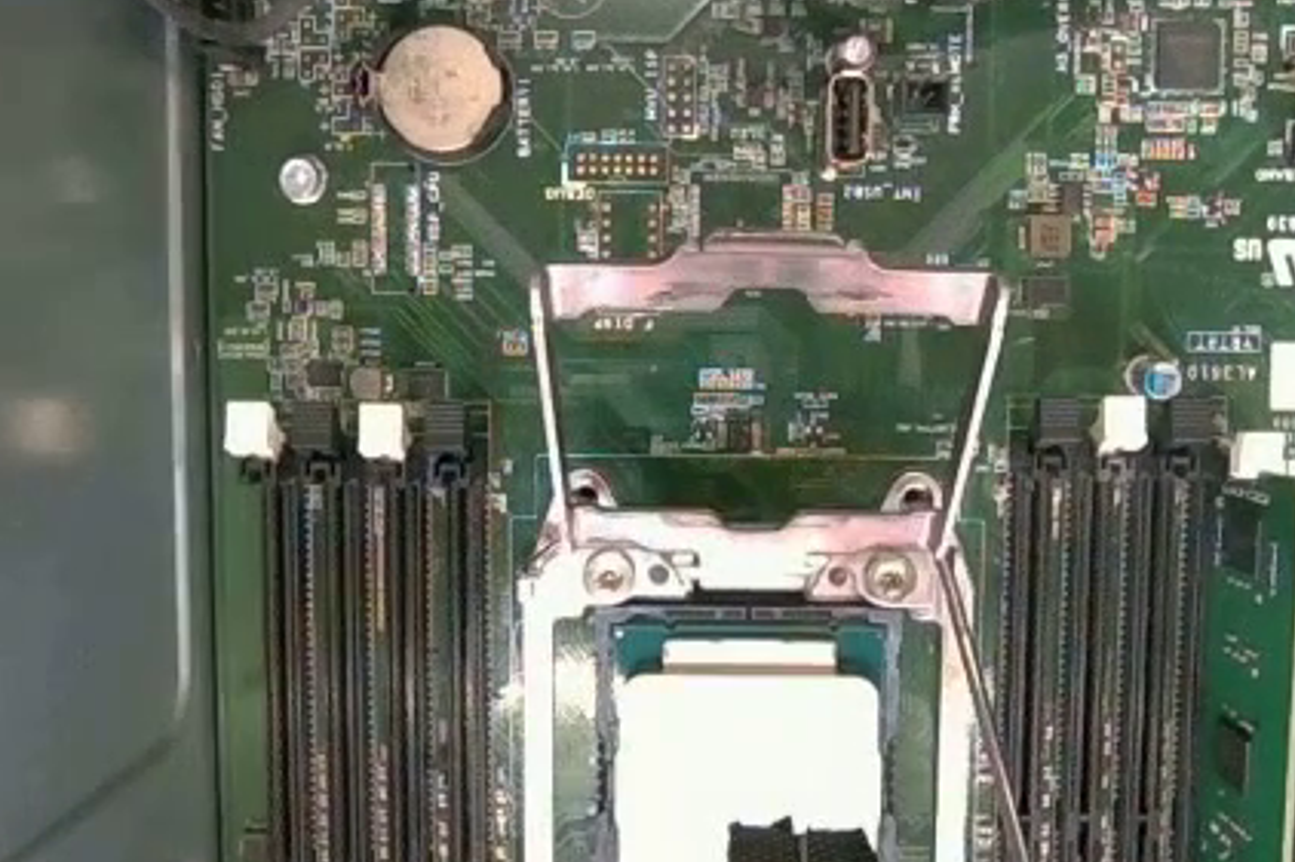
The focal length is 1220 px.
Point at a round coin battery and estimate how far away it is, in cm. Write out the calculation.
Position in the image: (443, 93)
Edges: (395, 42), (484, 131)
Size in pixels = sqrt((484 - 395)^2 + (131 - 42)^2) = 126 px
Actual size ≈ 2.0 cm
Depth = focal length * actual size / size in pixels = 1220 * 2.0 / 126 = 19.4 cm
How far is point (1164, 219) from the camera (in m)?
0.204
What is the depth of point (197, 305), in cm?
20.1
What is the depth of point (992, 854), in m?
0.210
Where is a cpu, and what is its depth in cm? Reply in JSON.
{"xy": [744, 774], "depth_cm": 20.0}
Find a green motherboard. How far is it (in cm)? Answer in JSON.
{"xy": [1229, 124], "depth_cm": 20.3}
